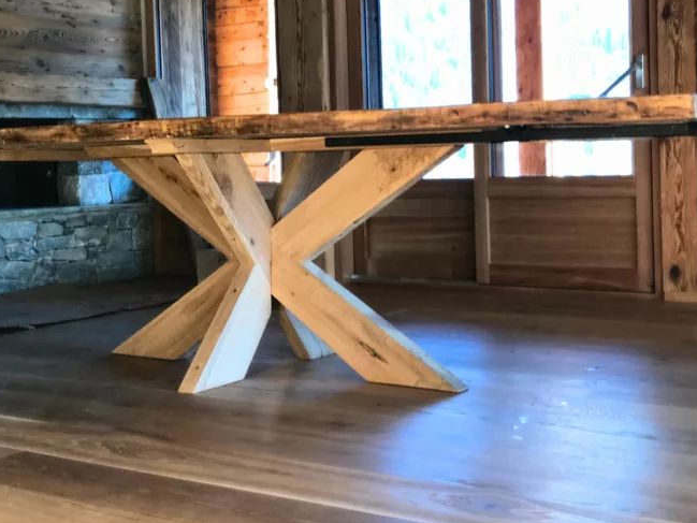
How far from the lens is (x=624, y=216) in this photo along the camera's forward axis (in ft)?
13.7

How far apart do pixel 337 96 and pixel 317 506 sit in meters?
3.33

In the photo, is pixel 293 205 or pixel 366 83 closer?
pixel 293 205

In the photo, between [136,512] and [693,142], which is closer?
[136,512]

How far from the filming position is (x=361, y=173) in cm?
262

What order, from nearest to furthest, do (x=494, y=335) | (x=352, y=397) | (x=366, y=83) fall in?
(x=352, y=397)
(x=494, y=335)
(x=366, y=83)

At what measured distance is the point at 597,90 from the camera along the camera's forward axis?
170 inches

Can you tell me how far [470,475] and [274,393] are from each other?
87 cm

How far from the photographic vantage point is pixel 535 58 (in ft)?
15.6

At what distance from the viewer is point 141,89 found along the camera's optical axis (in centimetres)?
548

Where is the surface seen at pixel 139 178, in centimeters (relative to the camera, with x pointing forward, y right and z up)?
(299, -65, 26)

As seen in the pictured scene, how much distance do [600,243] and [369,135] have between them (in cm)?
197

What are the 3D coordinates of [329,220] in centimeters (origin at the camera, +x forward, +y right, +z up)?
(274, -5, 12)

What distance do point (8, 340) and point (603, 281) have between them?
8.17ft

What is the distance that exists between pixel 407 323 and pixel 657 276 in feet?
3.96

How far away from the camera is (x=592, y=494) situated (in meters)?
1.78

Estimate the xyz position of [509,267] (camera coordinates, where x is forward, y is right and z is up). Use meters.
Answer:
(4.51, 0.76, -0.03)

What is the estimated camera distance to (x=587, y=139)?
2.51 meters

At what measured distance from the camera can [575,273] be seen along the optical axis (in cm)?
433

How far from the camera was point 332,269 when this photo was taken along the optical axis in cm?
492

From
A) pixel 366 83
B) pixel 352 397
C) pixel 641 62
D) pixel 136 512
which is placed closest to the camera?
pixel 136 512

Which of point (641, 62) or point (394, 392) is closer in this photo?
point (394, 392)

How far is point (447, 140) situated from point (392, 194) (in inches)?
8.8
